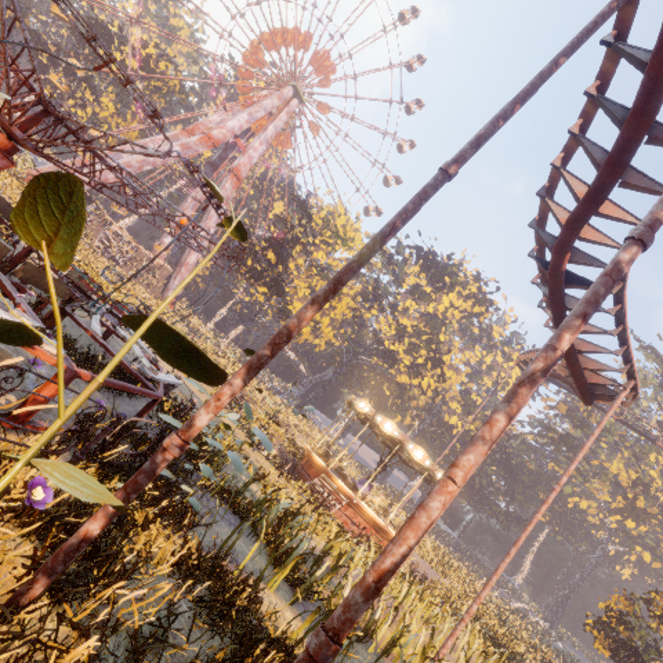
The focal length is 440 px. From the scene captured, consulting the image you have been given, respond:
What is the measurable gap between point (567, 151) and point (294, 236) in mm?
36248

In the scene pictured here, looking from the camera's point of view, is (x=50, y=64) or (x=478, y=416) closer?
(x=50, y=64)

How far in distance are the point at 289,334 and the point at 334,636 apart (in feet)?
8.04

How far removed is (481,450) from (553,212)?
7519 mm

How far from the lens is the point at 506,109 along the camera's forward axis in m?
4.99

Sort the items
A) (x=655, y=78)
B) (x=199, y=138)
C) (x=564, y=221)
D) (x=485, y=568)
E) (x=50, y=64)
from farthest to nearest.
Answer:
(x=485, y=568), (x=50, y=64), (x=199, y=138), (x=564, y=221), (x=655, y=78)

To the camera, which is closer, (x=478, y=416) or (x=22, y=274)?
(x=22, y=274)

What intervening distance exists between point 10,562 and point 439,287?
178ft

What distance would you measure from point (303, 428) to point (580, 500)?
43.0 metres

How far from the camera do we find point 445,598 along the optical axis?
2272 cm

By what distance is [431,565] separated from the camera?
28627 millimetres

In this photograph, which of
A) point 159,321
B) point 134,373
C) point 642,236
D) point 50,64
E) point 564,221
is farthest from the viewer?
point 50,64

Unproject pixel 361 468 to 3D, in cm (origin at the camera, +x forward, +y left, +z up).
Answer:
(7806, -545, -2386)

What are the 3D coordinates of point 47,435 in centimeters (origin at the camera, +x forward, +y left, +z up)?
(118, 71, -26)

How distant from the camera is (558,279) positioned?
383 inches

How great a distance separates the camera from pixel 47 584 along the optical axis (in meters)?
3.95

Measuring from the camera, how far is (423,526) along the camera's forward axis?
10.1 ft

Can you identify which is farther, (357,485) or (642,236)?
(357,485)

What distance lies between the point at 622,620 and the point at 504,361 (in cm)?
5106

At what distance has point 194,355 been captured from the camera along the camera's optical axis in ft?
5.49

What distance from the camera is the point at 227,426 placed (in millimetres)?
6395

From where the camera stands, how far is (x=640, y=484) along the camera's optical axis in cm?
4299

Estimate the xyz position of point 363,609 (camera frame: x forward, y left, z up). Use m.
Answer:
(2.97, -0.22, -1.82)
